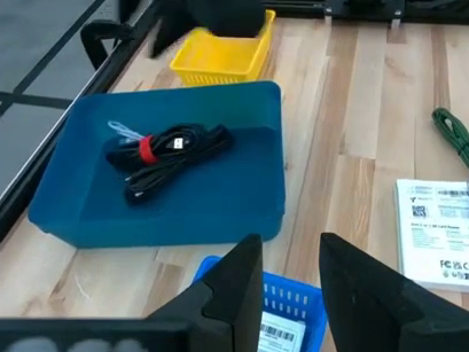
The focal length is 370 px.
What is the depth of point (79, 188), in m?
0.441
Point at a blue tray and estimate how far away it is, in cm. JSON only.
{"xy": [220, 203], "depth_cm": 42.8}
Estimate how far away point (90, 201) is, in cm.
44.6
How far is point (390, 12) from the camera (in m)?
0.586
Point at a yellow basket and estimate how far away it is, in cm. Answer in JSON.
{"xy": [216, 61], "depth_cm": 59.2}
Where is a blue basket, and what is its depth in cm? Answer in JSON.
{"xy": [292, 298], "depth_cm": 31.2}
